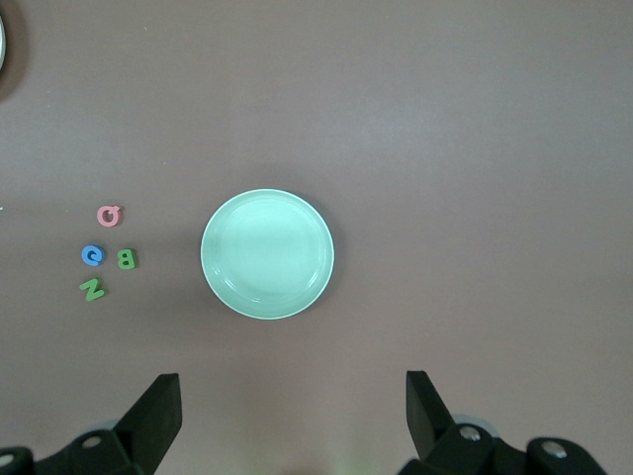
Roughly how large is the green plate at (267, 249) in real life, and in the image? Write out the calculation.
Real size ≈ 19.7 cm
Opposite edges: (201, 254), (333, 254)
Size in pixels = 333 - 201 = 132 px
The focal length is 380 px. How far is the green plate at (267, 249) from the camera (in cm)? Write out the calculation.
Depth = focal length · real size / size in pixels = 380 · 19.7 / 132 = 56.7 cm
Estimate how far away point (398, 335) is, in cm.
61.4
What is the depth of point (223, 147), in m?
0.570
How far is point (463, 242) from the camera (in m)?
0.589
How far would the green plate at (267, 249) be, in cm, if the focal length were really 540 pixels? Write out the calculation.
Depth = focal length · real size / size in pixels = 540 · 19.7 / 132 = 80.6 cm
